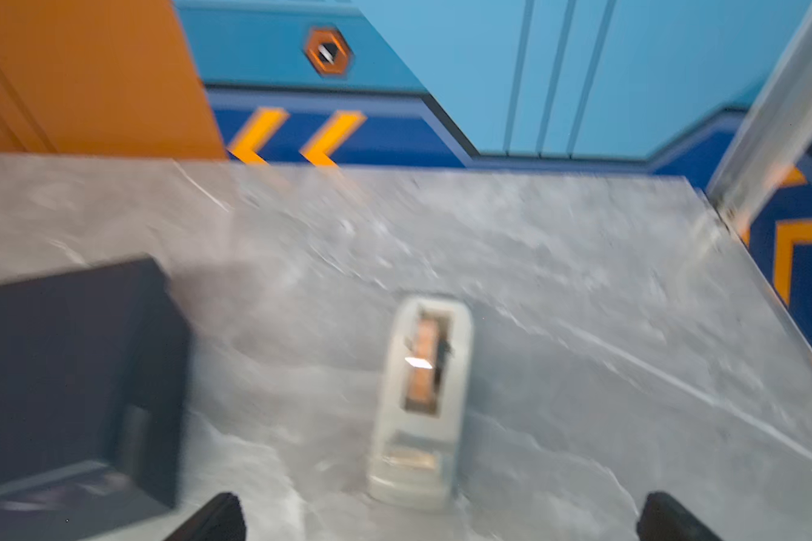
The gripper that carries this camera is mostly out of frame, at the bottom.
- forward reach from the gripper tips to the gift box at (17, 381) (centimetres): 10.2
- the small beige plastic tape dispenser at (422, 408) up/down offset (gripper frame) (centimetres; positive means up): -8.9
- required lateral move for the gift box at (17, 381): left
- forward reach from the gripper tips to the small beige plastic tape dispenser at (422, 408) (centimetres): 12.8
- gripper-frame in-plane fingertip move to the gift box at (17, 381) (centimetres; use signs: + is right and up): (-21.1, -4.8)
